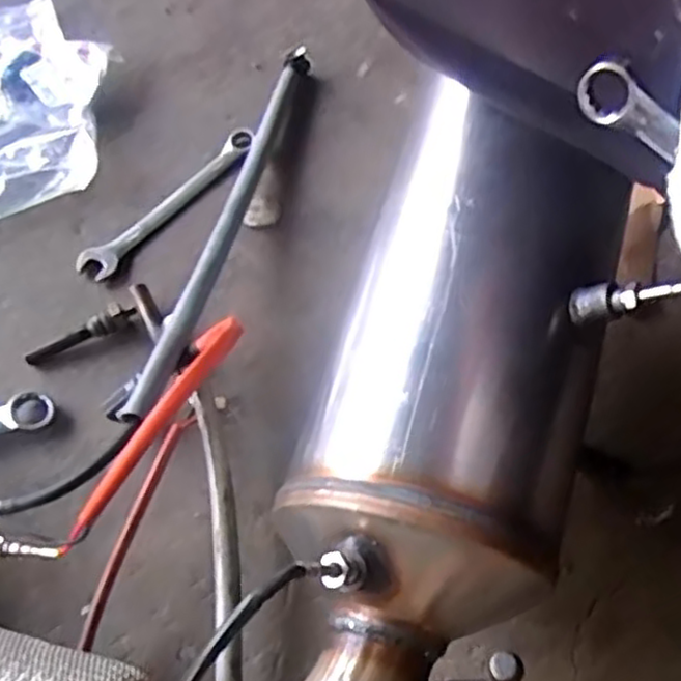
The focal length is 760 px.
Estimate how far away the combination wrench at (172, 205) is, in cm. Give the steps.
Edge pixels: (77, 273), (253, 134)
Real size across the view: about 18.7 cm
Size in the image = sqrt((253 - 77)^2 + (273 - 134)^2) = 224 px
Distance from the camera = focal length * real size / size in the image = 760 * 18.7 / 224 = 63.4 cm
